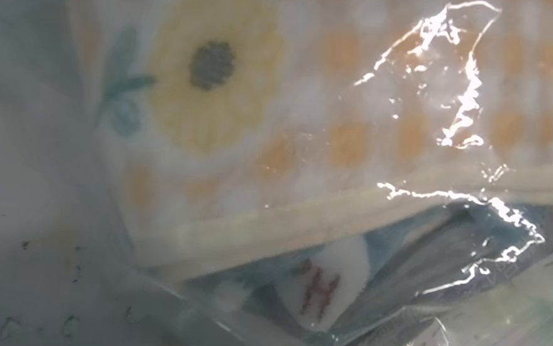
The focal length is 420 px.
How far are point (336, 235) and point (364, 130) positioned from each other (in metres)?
0.030

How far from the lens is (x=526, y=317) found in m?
0.246

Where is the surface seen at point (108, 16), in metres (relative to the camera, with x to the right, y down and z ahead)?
(-0.047, -0.043, 0.134)

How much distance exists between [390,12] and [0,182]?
0.664 feet

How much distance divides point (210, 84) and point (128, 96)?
0.078ft

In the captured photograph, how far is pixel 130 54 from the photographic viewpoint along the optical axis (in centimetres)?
13.0

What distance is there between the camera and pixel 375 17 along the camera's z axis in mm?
118

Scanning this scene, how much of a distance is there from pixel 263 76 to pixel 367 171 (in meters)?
0.039

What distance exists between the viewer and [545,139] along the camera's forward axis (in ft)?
0.413

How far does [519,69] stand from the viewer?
12.0 cm

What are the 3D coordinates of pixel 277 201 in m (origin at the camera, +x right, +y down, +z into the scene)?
(0.002, 0.007, 0.121)

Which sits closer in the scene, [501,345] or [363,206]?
[363,206]

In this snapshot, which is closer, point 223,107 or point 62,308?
point 223,107

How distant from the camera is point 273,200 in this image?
122 millimetres

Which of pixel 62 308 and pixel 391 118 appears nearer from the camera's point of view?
pixel 391 118

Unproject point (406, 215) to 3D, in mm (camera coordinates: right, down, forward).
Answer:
(40, 12, 125)

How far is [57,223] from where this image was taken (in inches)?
9.13

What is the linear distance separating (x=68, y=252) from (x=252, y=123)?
146 mm

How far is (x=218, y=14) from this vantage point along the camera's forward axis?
12.4 centimetres

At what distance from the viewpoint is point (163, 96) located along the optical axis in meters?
0.128

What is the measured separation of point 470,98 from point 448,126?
0.011 meters
